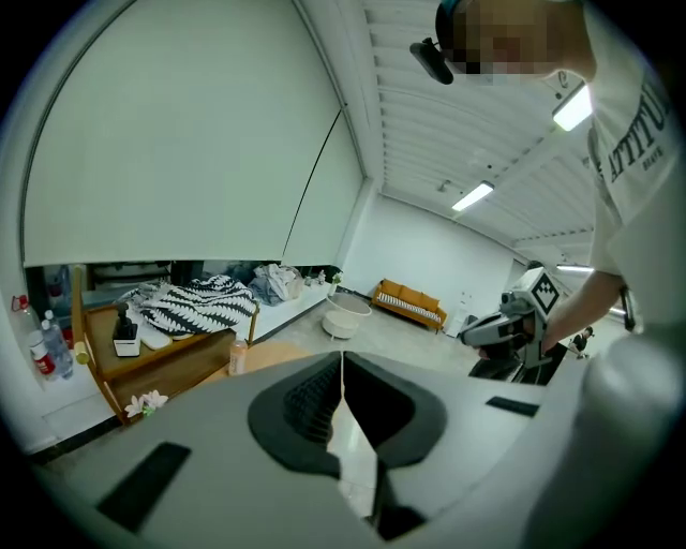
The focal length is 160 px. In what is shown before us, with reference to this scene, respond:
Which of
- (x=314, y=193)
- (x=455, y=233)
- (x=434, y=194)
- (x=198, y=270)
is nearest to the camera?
(x=198, y=270)

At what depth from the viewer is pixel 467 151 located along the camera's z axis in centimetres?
157.3

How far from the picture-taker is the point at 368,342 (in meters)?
2.170

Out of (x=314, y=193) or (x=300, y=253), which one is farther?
(x=300, y=253)

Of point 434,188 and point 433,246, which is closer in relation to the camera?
point 434,188

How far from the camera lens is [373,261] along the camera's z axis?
413.0cm

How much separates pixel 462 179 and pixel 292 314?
3460 millimetres

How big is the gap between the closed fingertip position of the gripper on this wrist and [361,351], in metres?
2.026

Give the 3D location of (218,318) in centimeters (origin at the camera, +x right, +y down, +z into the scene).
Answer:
(-41.6, 14.9, 44.9)

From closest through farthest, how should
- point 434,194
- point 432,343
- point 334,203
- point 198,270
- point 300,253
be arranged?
point 198,270 < point 300,253 < point 334,203 < point 432,343 < point 434,194

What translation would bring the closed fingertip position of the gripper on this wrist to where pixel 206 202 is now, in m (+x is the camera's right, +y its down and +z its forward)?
(-0.739, -0.440, 0.558)

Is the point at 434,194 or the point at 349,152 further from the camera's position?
the point at 434,194

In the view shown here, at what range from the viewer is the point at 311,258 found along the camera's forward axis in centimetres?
225.0

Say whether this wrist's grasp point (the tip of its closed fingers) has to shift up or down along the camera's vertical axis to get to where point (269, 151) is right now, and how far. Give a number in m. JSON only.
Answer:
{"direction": "up", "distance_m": 0.898}

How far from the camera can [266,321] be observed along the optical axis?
134.5cm

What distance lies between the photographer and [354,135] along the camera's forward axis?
6.078 feet

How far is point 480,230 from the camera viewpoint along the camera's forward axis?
3.379 metres

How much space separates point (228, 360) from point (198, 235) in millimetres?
676

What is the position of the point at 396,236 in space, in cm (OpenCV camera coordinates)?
(135.0, -97.3, 397.1)

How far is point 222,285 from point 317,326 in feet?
5.422

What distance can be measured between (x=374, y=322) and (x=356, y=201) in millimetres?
2451

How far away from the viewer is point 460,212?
3228 millimetres

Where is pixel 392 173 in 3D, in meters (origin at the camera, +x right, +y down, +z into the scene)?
(1.080, -2.211, 3.111)

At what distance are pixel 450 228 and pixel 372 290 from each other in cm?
262.9

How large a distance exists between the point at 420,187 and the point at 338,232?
2210 millimetres

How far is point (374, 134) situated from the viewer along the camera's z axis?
186.4 centimetres

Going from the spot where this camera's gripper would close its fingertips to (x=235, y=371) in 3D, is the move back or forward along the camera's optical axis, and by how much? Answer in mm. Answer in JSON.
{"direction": "forward", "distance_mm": 393}
